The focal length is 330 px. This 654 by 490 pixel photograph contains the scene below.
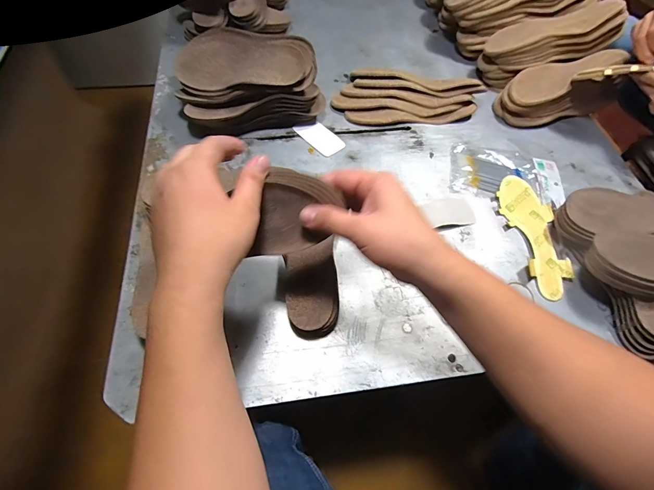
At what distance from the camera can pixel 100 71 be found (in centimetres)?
123.2

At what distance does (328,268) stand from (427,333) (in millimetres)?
162

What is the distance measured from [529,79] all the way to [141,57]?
1347 millimetres

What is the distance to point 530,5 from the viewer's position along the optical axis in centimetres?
68.7

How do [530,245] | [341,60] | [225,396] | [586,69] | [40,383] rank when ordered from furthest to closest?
1. [40,383]
2. [341,60]
3. [586,69]
4. [530,245]
5. [225,396]

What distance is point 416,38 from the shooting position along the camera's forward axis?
0.804 metres

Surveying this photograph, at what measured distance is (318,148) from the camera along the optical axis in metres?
0.617

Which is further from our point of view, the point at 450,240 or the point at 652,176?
the point at 652,176

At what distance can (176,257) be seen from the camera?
263mm

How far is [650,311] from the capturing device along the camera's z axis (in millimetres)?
452

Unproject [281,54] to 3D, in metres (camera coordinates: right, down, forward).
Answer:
(-0.073, -0.306, 0.538)

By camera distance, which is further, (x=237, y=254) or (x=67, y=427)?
(x=67, y=427)

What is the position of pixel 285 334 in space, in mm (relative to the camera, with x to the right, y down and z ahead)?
(-56, 121, 451)

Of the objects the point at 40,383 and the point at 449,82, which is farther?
the point at 40,383

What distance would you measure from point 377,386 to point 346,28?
79.6 cm

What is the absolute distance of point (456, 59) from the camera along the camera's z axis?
767 mm

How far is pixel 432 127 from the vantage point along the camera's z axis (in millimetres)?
655

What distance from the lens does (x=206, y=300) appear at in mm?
263

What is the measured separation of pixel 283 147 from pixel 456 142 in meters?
0.329

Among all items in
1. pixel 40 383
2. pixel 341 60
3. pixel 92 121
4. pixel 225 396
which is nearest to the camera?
pixel 225 396

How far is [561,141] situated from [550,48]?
185mm

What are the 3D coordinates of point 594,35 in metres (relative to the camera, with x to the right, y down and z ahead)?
(0.517, -0.405, 0.646)

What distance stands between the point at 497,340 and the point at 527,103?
536 mm
